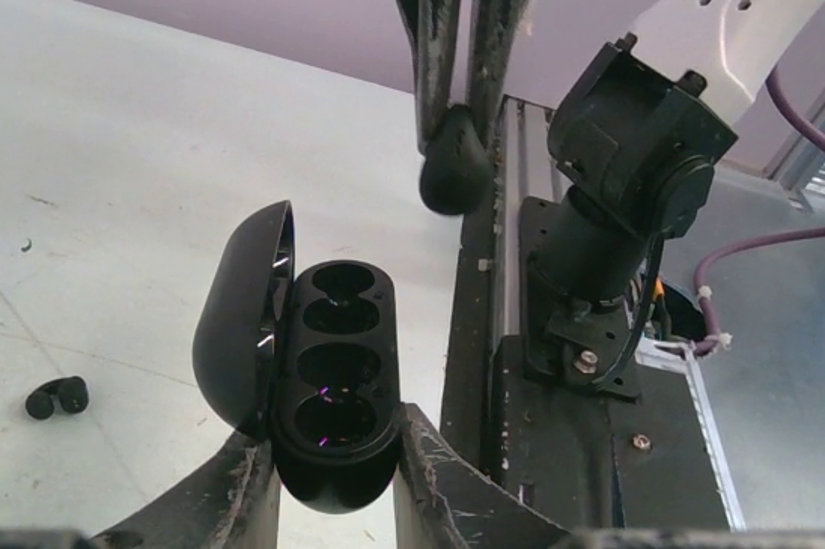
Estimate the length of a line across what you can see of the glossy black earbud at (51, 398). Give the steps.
Real span ≈ 2.6 cm
Opposite edges: (26, 403), (85, 392)
Apparent span = √((85 - 26)² + (403 - 392)²) = 60 px
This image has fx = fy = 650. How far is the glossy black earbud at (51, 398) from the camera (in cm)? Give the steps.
Depth = focal length × real span / apparent span = 650 × 2.6 / 60 = 28.2 cm
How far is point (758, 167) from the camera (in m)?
0.676
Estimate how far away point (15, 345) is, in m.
0.320
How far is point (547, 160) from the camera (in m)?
0.589
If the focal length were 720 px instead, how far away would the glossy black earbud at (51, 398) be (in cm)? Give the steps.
Depth = focal length × real span / apparent span = 720 × 2.6 / 60 = 31.2 cm
